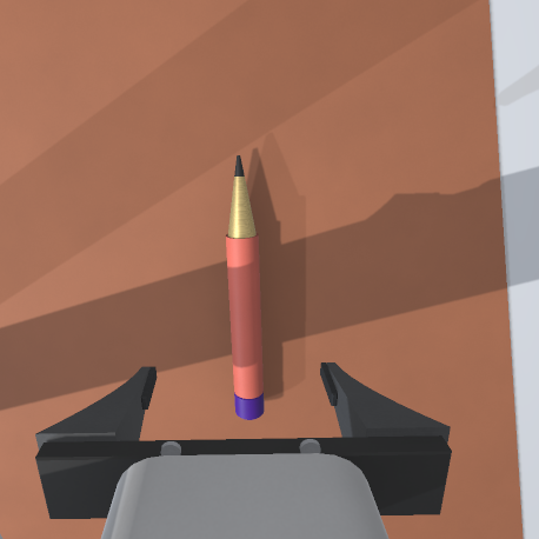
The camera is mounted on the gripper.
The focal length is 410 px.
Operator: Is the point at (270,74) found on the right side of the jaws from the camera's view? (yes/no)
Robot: Yes.
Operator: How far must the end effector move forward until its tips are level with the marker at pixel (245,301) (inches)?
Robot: 2.6 inches.
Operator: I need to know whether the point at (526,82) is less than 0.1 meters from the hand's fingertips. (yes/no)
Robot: No.
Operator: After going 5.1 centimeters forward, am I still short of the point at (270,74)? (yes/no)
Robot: Yes.
